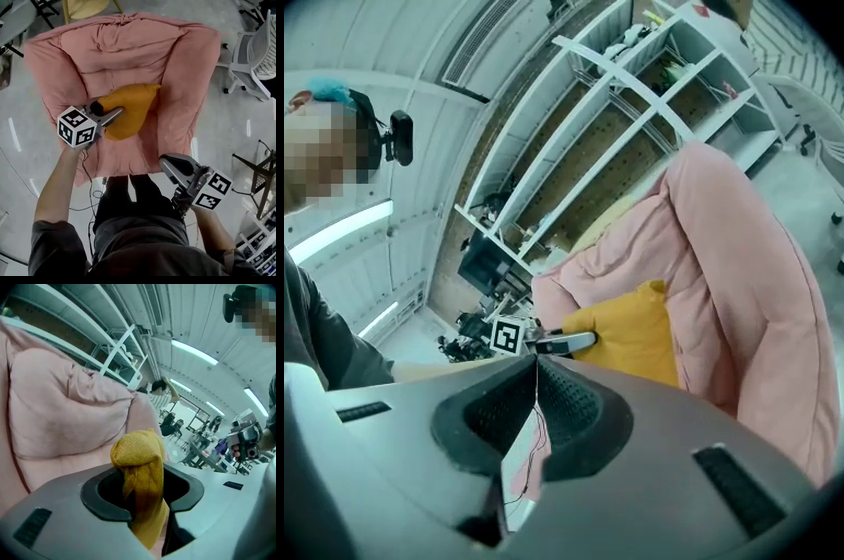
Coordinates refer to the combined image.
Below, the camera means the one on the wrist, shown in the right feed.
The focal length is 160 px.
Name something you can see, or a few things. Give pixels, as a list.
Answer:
- seat [745,263]
- pillow [631,333]

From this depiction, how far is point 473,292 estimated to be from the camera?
360.6cm

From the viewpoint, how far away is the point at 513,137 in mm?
1304

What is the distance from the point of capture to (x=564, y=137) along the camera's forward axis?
125.4 centimetres

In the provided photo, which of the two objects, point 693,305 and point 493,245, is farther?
point 493,245

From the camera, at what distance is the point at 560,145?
1385mm

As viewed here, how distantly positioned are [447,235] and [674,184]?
3.69m

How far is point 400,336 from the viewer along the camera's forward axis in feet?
11.37

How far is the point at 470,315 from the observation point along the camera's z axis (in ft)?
8.20

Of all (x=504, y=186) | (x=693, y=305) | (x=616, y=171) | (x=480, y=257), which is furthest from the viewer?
(x=480, y=257)

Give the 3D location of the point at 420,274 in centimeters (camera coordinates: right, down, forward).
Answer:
(-396.5, -12.4, 358.1)

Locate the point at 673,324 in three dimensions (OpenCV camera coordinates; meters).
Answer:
(0.251, 0.099, 0.343)

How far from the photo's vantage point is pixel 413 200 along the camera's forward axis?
1.84 meters

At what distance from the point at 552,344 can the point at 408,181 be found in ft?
9.44

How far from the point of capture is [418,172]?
1.55m

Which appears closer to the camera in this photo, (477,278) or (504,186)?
(504,186)

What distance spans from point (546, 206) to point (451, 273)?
2.95m

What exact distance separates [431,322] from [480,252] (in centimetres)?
427.9
